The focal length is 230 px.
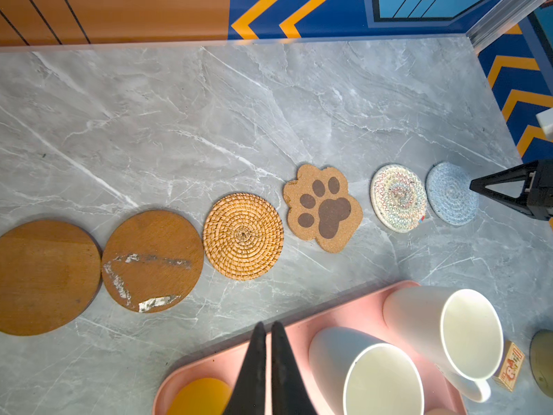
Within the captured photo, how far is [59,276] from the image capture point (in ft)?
0.790

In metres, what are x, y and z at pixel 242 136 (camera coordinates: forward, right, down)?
(0.338, -0.050, -0.098)

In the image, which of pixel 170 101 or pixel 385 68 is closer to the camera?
pixel 170 101

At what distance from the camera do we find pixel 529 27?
49.2 cm

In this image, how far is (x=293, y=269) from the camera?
321 mm

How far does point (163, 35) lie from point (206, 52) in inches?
2.76

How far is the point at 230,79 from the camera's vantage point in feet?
1.150

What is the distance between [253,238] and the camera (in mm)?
309

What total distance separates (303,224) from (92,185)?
270 mm

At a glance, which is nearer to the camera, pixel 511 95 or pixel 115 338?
pixel 115 338

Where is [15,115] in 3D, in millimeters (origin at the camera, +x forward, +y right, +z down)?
(266, -313, -103)

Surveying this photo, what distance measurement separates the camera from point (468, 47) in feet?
1.707

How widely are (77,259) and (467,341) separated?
0.446 metres

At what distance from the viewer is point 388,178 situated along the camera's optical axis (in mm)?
384

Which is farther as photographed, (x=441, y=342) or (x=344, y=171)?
(x=344, y=171)

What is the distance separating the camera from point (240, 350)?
0.280 meters

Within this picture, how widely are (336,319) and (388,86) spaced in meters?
0.390
